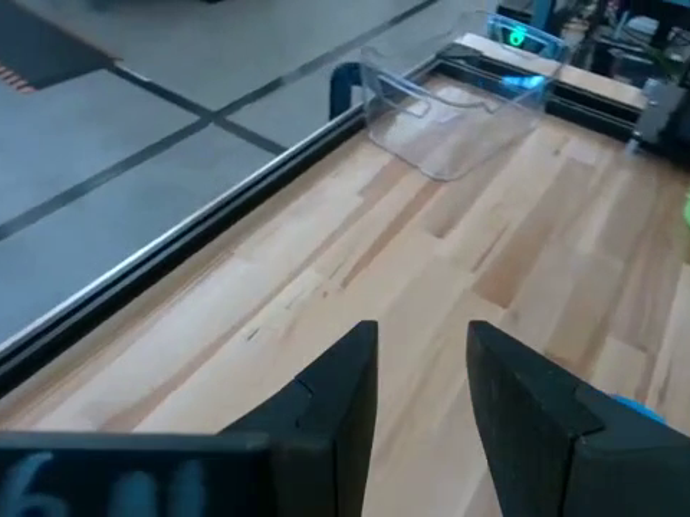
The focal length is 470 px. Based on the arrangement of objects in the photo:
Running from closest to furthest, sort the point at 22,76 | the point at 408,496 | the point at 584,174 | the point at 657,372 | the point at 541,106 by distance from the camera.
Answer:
the point at 408,496, the point at 657,372, the point at 584,174, the point at 541,106, the point at 22,76

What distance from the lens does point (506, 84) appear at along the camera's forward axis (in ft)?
2.24

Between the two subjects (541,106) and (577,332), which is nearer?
(577,332)

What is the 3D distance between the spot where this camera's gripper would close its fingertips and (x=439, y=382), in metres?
0.28

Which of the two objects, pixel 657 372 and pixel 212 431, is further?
pixel 657 372

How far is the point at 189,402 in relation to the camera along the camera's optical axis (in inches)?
14.04

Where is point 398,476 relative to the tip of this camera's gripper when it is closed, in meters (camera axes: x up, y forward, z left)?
(-0.131, 0.211, -0.018)

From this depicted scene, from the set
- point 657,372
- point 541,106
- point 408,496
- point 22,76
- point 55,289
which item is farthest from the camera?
point 22,76

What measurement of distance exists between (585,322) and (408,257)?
0.17 meters

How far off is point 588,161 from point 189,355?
526 mm

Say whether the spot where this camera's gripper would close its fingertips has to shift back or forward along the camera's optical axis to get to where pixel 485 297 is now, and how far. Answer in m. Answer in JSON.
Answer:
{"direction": "forward", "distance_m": 0.318}

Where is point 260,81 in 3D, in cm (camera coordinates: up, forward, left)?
(92.8, 248.2, 43.2)

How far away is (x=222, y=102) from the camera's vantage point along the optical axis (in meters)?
2.33

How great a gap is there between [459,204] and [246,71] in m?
2.34

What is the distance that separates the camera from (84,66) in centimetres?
250.0

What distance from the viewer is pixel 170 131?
2137 millimetres

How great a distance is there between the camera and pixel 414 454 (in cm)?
32.9

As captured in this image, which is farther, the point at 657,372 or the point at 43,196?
the point at 43,196

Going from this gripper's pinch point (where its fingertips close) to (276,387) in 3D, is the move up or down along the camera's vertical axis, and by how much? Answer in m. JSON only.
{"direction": "down", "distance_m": 0.080}

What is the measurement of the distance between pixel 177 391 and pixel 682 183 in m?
0.62

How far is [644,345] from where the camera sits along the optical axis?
0.39 meters

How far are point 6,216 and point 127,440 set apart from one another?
6.831 ft

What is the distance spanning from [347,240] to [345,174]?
10.8cm

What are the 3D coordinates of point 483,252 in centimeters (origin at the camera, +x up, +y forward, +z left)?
(0.7, 46.8, -14.3)

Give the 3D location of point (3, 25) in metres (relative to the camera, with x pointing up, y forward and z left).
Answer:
(1.299, 2.761, 1.886)

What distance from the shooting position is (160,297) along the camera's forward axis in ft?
1.39

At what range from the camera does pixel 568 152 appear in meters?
0.59
